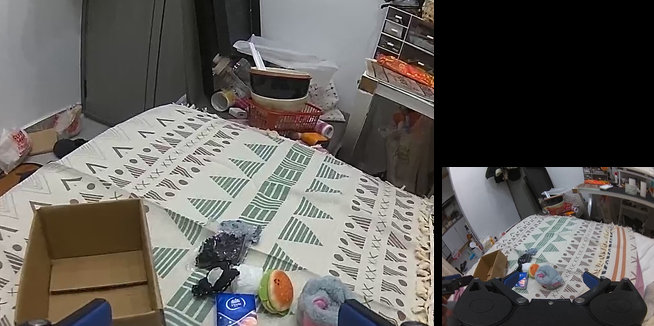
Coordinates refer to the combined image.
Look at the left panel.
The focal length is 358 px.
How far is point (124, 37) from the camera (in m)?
1.472
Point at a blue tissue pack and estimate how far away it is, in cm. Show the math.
Location: (237, 319)
Edges: (216, 320), (257, 320)
Span in pixels = 257 - 216 = 41 px
Real span ≈ 5.1 cm
Distance = focal length · real span / span in pixels = 358 · 5.1 / 41 = 44.5 cm
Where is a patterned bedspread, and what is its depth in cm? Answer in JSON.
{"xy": [277, 184], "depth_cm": 70.7}
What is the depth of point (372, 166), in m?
1.172
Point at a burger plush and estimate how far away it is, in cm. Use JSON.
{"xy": [276, 293], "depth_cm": 45.0}
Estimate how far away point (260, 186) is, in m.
0.698
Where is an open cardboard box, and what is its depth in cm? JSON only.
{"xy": [90, 276], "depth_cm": 47.2}
